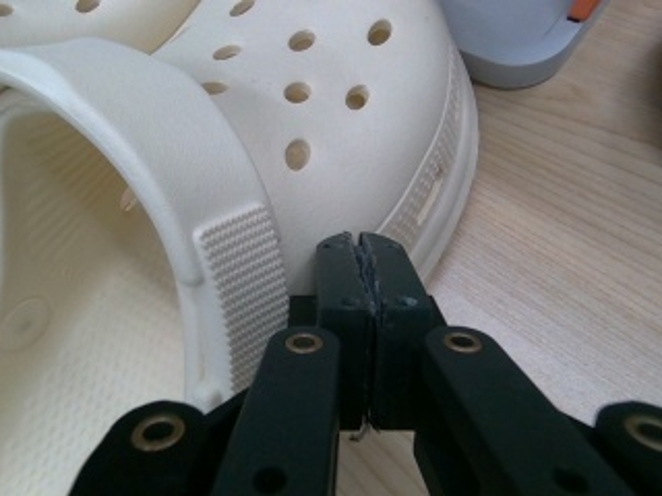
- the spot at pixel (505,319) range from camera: 6 in.
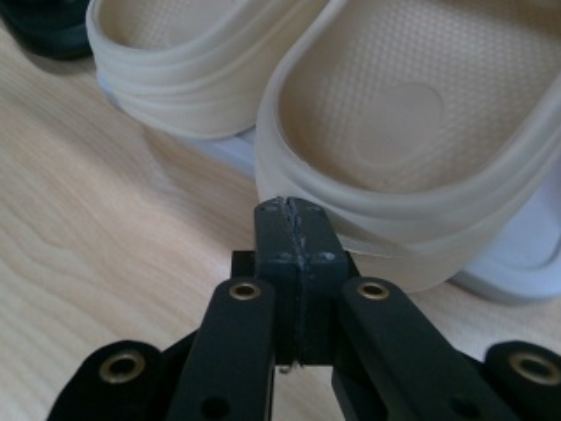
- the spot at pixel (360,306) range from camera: 3 in.
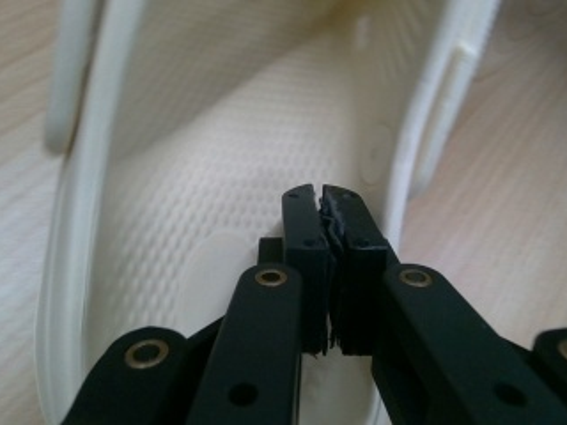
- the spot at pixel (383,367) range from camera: 3 in.
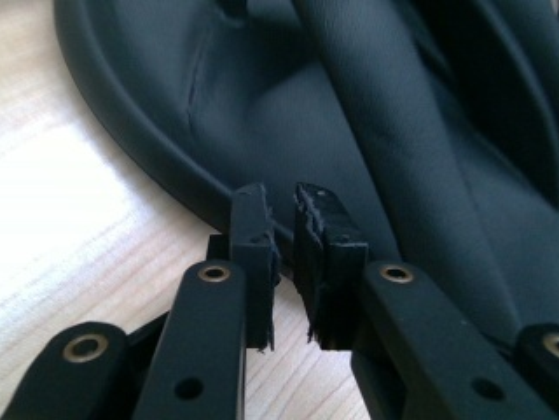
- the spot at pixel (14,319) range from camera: 4 in.
